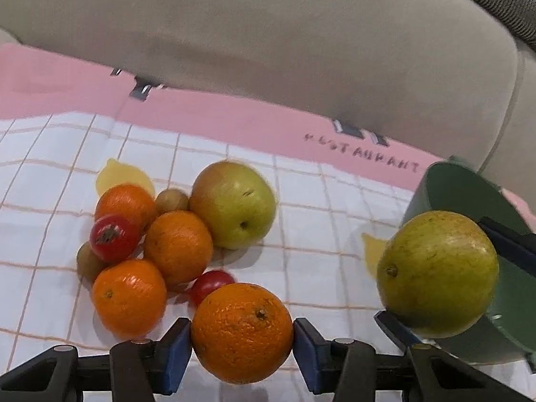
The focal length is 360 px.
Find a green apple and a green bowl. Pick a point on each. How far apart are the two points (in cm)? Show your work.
Green apple: pixel (233, 204), depth ≈ 22.8 cm
Green bowl: pixel (524, 286), depth ≈ 26.1 cm
Offset in the image plane ≈ 28.4 cm
Depth offset = 26.1 - 22.8 = 3.3 cm
Total distance = √(offset in the image plane² + depth offset²) = √(28.4² + 3.3²) = 28.6 cm
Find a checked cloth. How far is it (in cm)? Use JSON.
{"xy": [7, 191], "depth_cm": 23.9}
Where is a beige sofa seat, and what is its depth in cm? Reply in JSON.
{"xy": [225, 21], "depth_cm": 37.4}
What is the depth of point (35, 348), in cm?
18.2
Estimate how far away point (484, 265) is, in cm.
13.0
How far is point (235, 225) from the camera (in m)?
0.23
